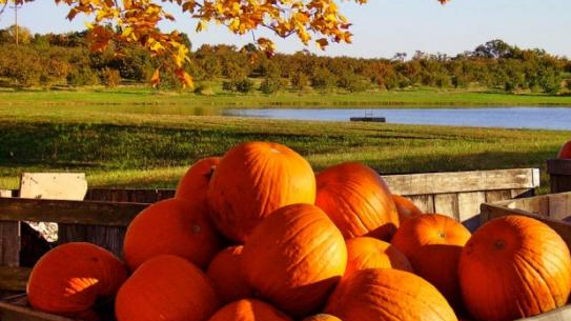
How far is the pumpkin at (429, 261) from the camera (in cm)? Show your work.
Endpoints: (391, 241), (461, 304)
Real span ~ 35.2 cm
Span in pixels = sqrt((461 - 391)**2 + (304 - 241)**2) = 94 px
Focal length ~ 770 px
Distance from the camera = focal length * real span / span in pixels = 770 * 35.2 / 94 = 288.3 cm
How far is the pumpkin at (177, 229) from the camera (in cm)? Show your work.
Endpoints: (124, 237), (219, 237)
Real span ~ 36.5 cm
Span in pixels = 219 - 124 = 95 px
Distance from the camera = focal length * real span / span in pixels = 770 * 36.5 / 95 = 295.8 cm
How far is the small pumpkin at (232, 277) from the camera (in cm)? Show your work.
Endpoints: (223, 249), (233, 300)
Real span ~ 18.6 cm
Span in pixels = sqrt((233 - 223)**2 + (300 - 249)**2) = 52 px
Distance from the camera = focal length * real span / span in pixels = 770 * 18.6 / 52 = 275.4 cm
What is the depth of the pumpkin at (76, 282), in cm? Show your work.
Endpoints: (28, 277), (127, 277)
Real span ~ 35.3 cm
Span in pixels = 127 - 28 = 99 px
Distance from the camera = focal length * real span / span in pixels = 770 * 35.3 / 99 = 274.6 cm
